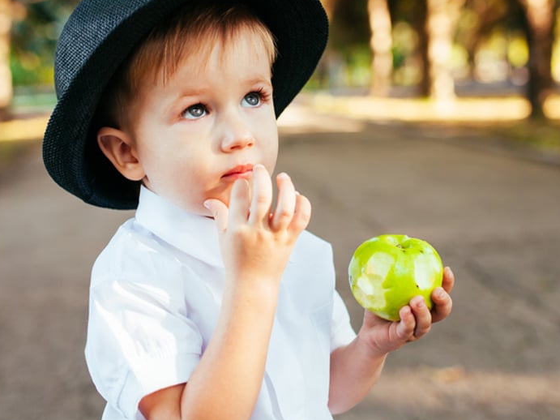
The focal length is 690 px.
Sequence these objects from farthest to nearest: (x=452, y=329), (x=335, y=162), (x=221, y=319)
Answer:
(x=335, y=162) > (x=452, y=329) > (x=221, y=319)

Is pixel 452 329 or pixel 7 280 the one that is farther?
pixel 7 280

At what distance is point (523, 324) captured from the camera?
13.4 feet

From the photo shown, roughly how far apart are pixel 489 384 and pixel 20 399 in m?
2.28

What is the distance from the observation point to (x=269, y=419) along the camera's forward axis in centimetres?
128

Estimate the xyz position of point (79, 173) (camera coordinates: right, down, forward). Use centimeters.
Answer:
(-41, -8, 140)

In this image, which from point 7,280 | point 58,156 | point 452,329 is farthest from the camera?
point 7,280

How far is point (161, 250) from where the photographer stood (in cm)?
126

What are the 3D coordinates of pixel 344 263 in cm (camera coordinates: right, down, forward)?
(49, 40, 536)

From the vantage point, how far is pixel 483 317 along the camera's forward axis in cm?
423

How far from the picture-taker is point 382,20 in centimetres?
2314

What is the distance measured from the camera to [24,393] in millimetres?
3503

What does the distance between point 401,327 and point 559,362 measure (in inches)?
102

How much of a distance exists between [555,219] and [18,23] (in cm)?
3146

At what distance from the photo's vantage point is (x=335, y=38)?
1340 inches

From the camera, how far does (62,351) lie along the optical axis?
13.1ft

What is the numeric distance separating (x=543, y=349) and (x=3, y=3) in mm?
22354

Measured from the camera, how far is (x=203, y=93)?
1209mm

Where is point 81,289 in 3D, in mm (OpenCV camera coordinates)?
(-1467, 581, 5126)

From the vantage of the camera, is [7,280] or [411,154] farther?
[411,154]

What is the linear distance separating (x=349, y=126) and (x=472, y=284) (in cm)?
1335

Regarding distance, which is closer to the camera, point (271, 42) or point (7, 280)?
point (271, 42)

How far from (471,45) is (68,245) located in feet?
122
